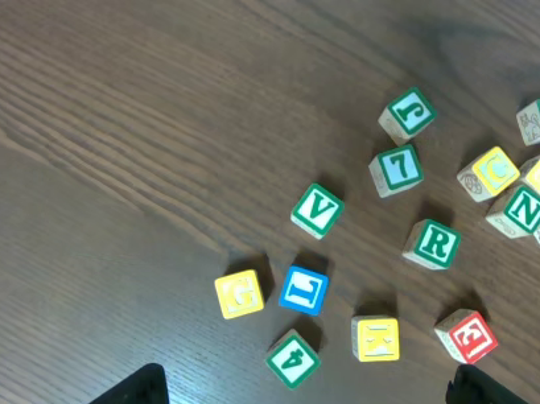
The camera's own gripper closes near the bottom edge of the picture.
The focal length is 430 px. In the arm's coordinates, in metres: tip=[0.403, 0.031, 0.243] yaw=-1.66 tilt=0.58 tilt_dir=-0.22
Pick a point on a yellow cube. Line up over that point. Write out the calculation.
Yellow cube: at (239, 291)
Going straight down, the gripper lands at: (277, 316)
Offset right in the picture ≈ -0.029 m
Offset up in the picture ≈ 0.021 m
Picture right, in the arm's axes = (cos(yaw), sin(yaw)) = (cos(-1.66), sin(-1.66)) = (-0.089, -0.996)
Picture up, in the arm's axes = (-sin(yaw), cos(yaw)) = (0.996, -0.089)
Move = offset right * picture right + offset up * picture up = -0.029 * (-0.089, -0.996) + 0.021 * (0.996, -0.089) = (0.023, 0.027) m
New position = tip + move = (0.403, 0.031) + (0.023, 0.027) = (0.426, 0.058) m
Length of the move = sqrt(0.023^2 + 0.027^2) = 0.035 m
Lined up already (within 0.02 m)? 0.035 >= 0.02, so no
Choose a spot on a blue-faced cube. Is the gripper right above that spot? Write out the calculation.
Blue-faced cube: at (306, 283)
Going straight down, the gripper lands at: (277, 316)
Offset right in the picture ≈ 0.021 m
Offset up in the picture ≈ 0.027 m
Picture right, in the arm's axes = (cos(yaw), sin(yaw)) = (cos(-1.66), sin(-1.66)) = (-0.089, -0.996)
Picture up, in the arm's axes = (-sin(yaw), cos(yaw)) = (0.996, -0.089)
Move = offset right * picture right + offset up * picture up = 0.021 * (-0.089, -0.996) + 0.027 * (0.996, -0.089) = (0.025, -0.023) m
New position = tip + move = (0.403, 0.031) + (0.025, -0.023) = (0.428, 0.008) m
Length of the move = sqrt(0.025^2 + (-0.023)^2) = 0.034 m
Lined up (within 0.02 m)? 0.034 >= 0.02, so no
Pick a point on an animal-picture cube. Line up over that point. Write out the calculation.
Animal-picture cube: at (395, 165)
Going straight down, the gripper lands at: (277, 316)
Offset right in the picture ≈ 0.087 m
Offset up in the picture ≈ 0.117 m
Picture right, in the arm's axes = (cos(yaw), sin(yaw)) = (cos(-1.66), sin(-1.66)) = (-0.089, -0.996)
Picture up, in the arm's axes = (-sin(yaw), cos(yaw)) = (0.996, -0.089)
Move = offset right * picture right + offset up * picture up = 0.087 * (-0.089, -0.996) + 0.117 * (0.996, -0.089) = (0.109, -0.097) m
New position = tip + move = (0.403, 0.031) + (0.109, -0.097) = (0.512, -0.066) m
Length of the move = sqrt(0.109^2 + (-0.097)^2) = 0.146 m
Lined up already (within 0.02 m)? 0.146 >= 0.02, so no
